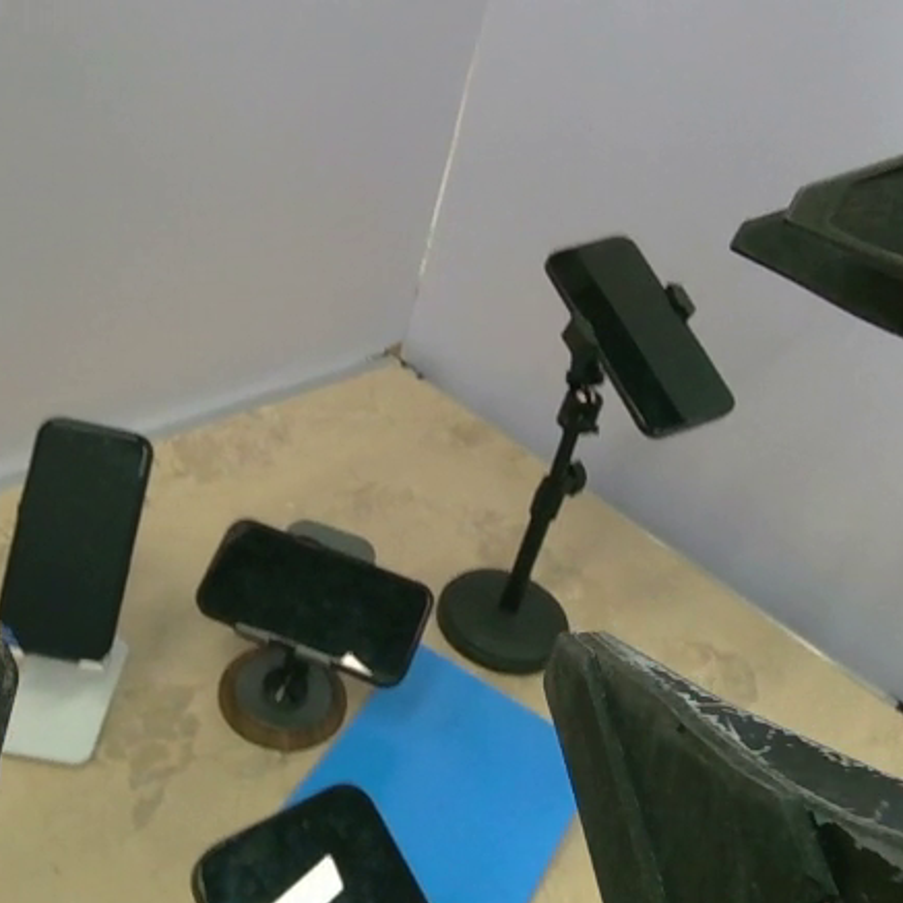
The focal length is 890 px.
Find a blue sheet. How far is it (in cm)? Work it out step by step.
Pixel: (445, 749)
Edge pixels: (357, 713), (549, 864)
Size in pixels = √((549 − 357)² + (864 − 713)²) = 244 px
Real size ≈ 16.2 cm
Distance from the camera = focal length × real size / size in pixels = 890 × 16.2 / 244 = 59.1 cm
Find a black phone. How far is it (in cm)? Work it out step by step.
Pixel: (79, 507)
Edge pixels: (49, 655), (97, 426)
Size in pixels = √((97 − 49)² + (655 − 426)²) = 234 px
Real size ≈ 14.7 cm
Distance from the camera = focal length × real size / size in pixels = 890 × 14.7 / 234 = 55.9 cm
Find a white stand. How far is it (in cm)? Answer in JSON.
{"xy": [60, 687], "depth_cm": 61.0}
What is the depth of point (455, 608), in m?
0.73
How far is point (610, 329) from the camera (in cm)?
55.9
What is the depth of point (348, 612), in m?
0.59
